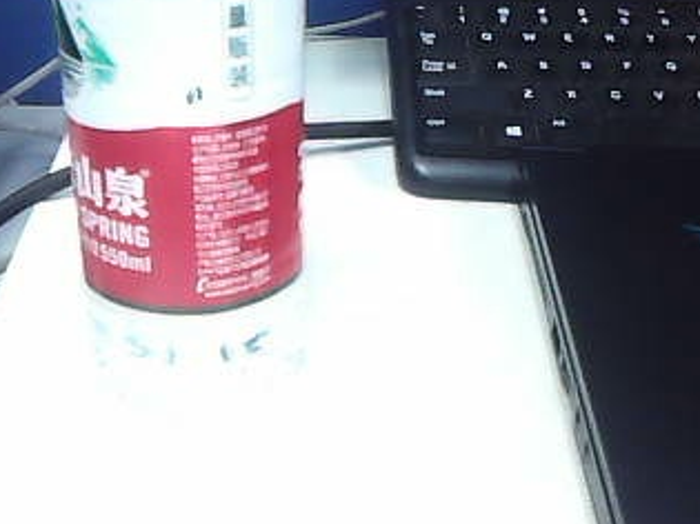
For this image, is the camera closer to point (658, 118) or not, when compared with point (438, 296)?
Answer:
no
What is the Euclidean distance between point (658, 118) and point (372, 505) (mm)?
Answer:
240 millimetres
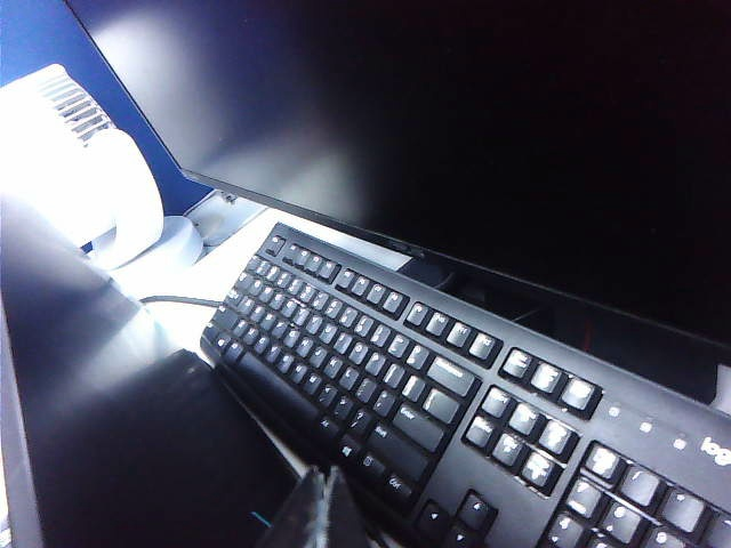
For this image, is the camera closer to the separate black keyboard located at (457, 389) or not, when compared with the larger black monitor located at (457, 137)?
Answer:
no
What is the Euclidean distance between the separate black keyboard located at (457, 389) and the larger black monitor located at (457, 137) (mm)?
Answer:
182 millimetres
